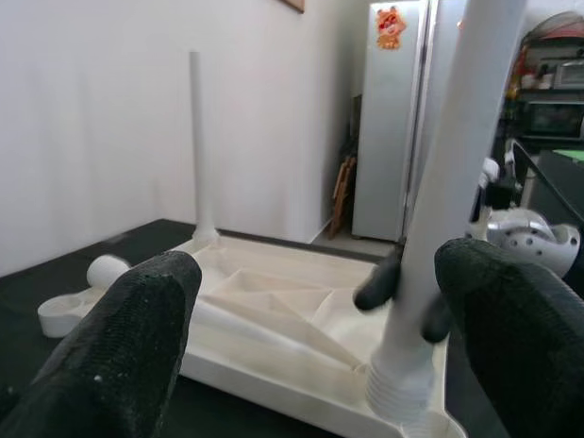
> Judge whether point (532, 227) lies more than 80 cm away from the camera. Format: JSON
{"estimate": false}
> From point (154, 336), how far is point (172, 294) in cm? Format: JSON
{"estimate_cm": 1.0}
> Point (134, 352) vs point (558, 267), which is nearer the lens? Format: JSON
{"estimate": "point (134, 352)"}
> Point (154, 336) closer than 13 cm to the lens? Format: JSON
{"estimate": true}
> Could you estimate how far point (476, 292) is from the camera in cm? Format: JSON
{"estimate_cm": 7.9}
> What distance is there between point (490, 301) and point (532, 227) in cm? Format: JSON
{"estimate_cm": 31.9}
> What's the depth to point (172, 294) in cm? Format: JSON
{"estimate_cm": 7.7}
